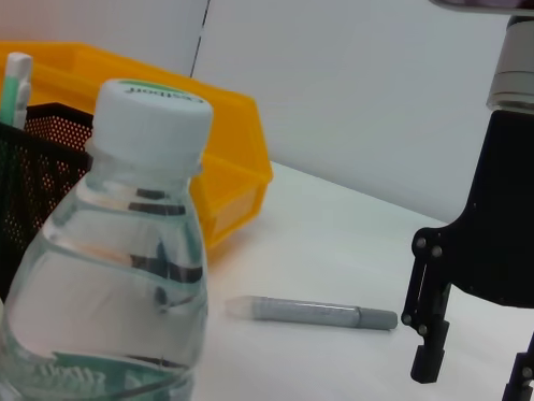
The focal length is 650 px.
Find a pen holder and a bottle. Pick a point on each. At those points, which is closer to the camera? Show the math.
Pen holder: at (23, 170), depth: about 35.3 cm
Bottle: at (103, 319), depth: about 16.8 cm
Depths: 16.8 < 35.3
Closer to the camera: bottle
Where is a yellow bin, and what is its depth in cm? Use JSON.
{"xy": [235, 181], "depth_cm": 54.9}
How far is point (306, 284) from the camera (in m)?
0.519
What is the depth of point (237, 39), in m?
0.863
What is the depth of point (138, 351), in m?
0.173
